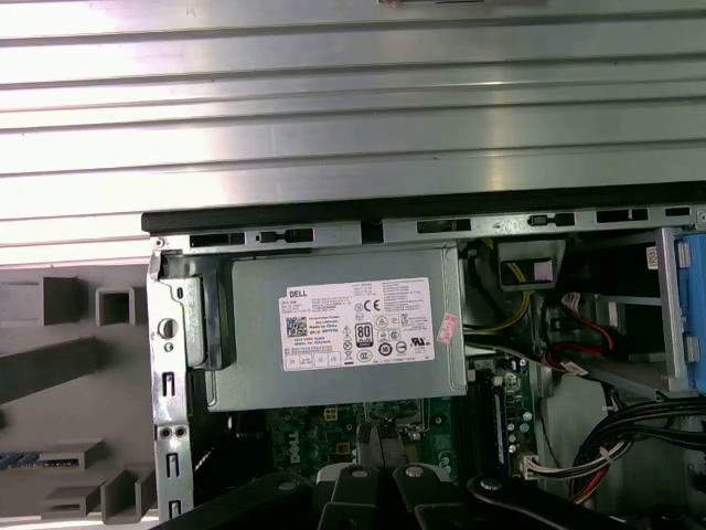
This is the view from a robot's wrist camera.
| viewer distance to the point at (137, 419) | 37 centimeters |
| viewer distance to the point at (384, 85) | 39 centimeters |
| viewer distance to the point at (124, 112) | 38 centimeters |
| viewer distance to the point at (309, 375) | 22 centimeters |
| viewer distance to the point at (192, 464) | 21 centimeters |
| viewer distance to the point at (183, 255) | 21 centimeters |
